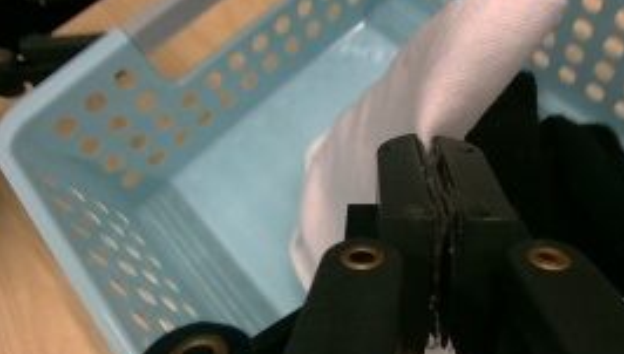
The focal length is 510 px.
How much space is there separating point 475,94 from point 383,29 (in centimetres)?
18.3

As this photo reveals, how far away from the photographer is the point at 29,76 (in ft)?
0.765

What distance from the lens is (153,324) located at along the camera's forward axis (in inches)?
7.14

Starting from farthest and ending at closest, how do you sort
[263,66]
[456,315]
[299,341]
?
1. [263,66]
2. [456,315]
3. [299,341]

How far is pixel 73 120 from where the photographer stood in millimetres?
222

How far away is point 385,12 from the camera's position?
289 millimetres

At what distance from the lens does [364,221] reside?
3.58 inches

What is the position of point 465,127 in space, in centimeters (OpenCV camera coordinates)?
(3.9, -1.3, 12.6)

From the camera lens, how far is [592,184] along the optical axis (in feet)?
0.634

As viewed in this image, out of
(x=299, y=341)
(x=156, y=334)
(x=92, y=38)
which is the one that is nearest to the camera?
(x=299, y=341)

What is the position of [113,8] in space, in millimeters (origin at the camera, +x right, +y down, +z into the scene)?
(-131, -114, 355)

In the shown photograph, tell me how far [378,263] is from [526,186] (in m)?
0.156

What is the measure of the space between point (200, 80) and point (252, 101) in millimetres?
36

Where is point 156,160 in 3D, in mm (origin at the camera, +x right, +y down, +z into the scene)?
(-75, -9, 262)

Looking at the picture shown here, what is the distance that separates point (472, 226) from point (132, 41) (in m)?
0.184

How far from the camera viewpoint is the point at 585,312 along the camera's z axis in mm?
57

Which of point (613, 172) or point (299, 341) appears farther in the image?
point (613, 172)

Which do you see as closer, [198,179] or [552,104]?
[552,104]

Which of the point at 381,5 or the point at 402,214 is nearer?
the point at 402,214

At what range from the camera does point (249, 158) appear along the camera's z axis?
0.894 ft

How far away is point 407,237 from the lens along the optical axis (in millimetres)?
78

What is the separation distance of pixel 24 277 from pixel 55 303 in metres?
0.025

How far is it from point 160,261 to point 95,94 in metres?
0.080
